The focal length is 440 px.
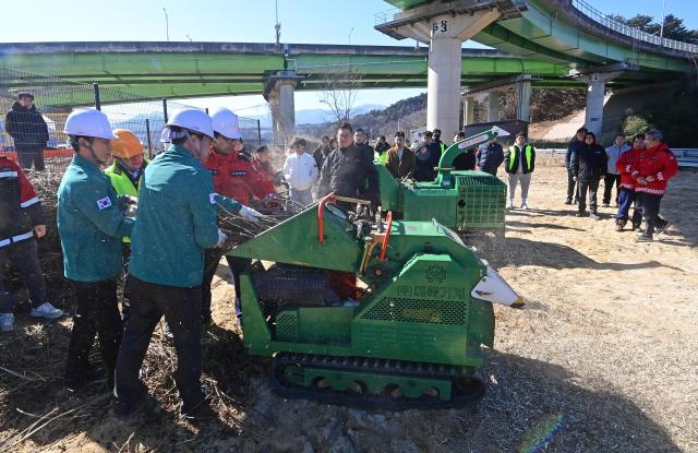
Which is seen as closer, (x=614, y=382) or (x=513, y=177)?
(x=614, y=382)

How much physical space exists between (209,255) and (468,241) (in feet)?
14.7

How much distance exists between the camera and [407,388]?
3.04m

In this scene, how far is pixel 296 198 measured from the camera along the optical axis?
7.47m

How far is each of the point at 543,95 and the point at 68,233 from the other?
57.3 m

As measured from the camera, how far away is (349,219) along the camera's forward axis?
11.2 feet

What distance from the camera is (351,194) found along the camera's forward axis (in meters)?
5.76

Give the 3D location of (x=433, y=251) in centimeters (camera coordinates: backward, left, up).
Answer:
(-304, -58, -17)

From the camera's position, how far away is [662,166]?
7188 millimetres

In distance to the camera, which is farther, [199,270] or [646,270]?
[646,270]

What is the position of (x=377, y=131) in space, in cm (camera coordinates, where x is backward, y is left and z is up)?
(-5969, -389, 1277)

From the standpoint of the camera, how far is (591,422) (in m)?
2.98

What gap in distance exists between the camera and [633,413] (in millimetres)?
3096

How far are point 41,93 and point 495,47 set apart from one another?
24999 mm

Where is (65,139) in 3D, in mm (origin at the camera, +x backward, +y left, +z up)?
(-7156, 4566, 1408)

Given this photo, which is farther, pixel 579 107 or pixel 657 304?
pixel 579 107

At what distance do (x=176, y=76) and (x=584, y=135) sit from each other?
24341 millimetres

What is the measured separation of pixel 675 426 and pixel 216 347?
3.39 m

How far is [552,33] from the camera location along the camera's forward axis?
78.7ft

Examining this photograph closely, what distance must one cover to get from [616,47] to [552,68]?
20.8 feet

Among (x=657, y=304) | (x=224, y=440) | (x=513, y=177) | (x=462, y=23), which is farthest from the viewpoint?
(x=462, y=23)

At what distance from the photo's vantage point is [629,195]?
7.92 meters

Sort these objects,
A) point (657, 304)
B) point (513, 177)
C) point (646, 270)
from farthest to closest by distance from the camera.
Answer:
point (513, 177) > point (646, 270) > point (657, 304)
